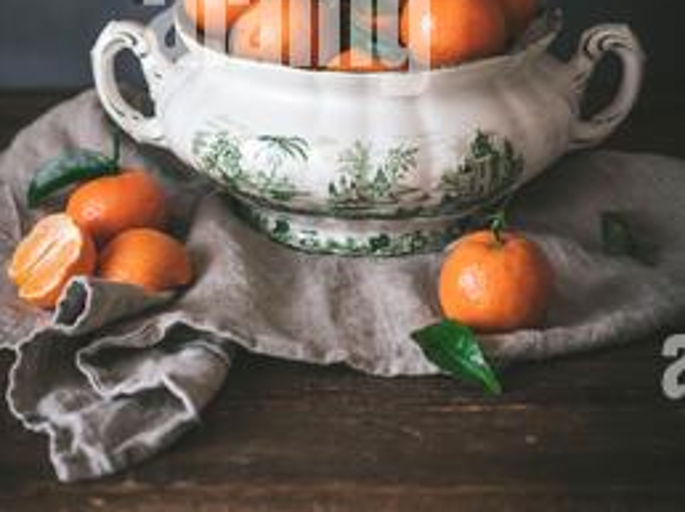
Tell me how long the tureen handle near x=585, y=70 is, end to end. [m] Return JSON.
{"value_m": 0.07}
Give an estimate of the overall length of the white ceramic tureen. [m] Return JSON.
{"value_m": 0.27}
How wide is the tureen handle near x=585, y=70, for grasping purposes in m? Return JSON.
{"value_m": 0.04}
If you measured straight from the tureen handle near x=585, y=70 to the white ceramic tureen near x=365, y=133 with a ruler, what would you get in m? Return JSON.
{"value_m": 0.17}
For the ripe orange mandarin near x=495, y=282, is its width over 0.03 meters? Return JSON.
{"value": true}
